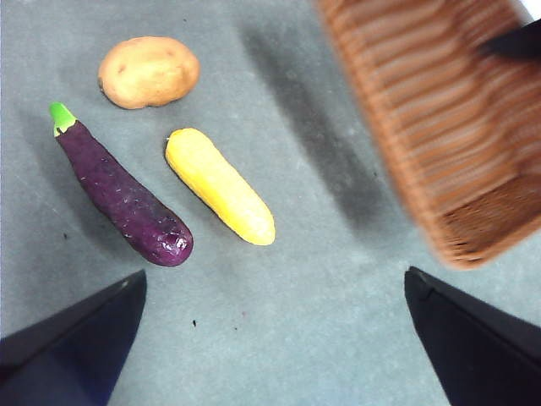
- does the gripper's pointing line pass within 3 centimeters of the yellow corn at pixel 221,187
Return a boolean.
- false
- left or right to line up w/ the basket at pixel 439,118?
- The answer is right.
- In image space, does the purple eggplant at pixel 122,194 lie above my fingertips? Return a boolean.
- True.
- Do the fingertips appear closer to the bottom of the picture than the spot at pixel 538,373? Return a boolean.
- False.
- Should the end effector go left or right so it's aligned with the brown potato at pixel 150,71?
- Left!
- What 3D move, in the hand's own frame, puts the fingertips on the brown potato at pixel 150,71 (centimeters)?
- The TCP reaches the brown potato at pixel 150,71 after a tool-frame translation of 11.5 centimeters to the left, 6.2 centimeters up and 25.5 centimeters forward.
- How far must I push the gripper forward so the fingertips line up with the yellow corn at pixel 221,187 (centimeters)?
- Around 20.8 centimeters to go.
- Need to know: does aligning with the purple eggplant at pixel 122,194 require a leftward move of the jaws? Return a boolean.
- true
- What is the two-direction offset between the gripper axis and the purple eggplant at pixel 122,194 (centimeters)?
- Move 12.2 centimeters to the left and 2.9 centimeters down.
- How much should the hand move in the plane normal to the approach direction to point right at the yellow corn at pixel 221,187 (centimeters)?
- To center the yellow corn at pixel 221,187 on the tool axis, the gripper moves 4.9 centimeters to the left and 3.3 centimeters down.
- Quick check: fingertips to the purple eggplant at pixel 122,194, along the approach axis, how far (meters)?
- Roughly 0.174 meters ahead of the tips.
